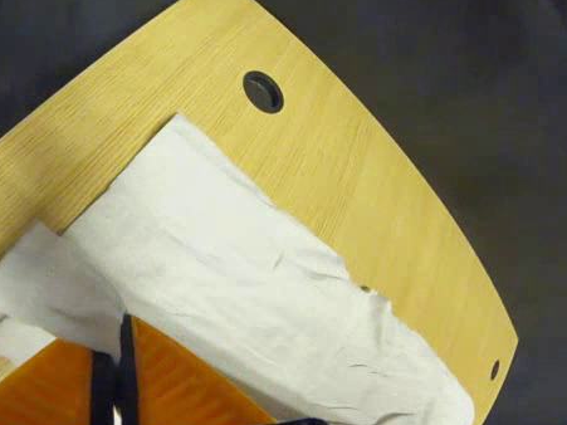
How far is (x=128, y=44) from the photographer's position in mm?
309

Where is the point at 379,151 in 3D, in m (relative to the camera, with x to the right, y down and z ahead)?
(0.132, -0.084, 0.529)

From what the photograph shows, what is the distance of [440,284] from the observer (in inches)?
22.65

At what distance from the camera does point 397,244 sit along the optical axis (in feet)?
1.663

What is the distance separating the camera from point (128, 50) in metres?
0.308

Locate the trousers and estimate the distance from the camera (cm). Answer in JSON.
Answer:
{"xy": [242, 284], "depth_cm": 31.6}

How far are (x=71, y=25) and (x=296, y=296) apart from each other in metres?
0.411

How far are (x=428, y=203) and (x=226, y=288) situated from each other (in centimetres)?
39.7

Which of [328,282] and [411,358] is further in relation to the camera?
[411,358]

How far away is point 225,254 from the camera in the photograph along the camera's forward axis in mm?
307

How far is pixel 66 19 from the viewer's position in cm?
35.6

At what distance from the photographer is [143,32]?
324 mm

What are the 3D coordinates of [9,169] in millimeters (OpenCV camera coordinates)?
(-177, -29, 217)

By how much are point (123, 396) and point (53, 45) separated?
470 mm

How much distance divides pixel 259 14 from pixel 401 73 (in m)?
0.203

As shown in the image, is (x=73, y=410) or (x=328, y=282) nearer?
(x=73, y=410)

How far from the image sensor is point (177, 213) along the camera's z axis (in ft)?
0.938

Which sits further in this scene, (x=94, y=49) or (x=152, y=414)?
(x=94, y=49)
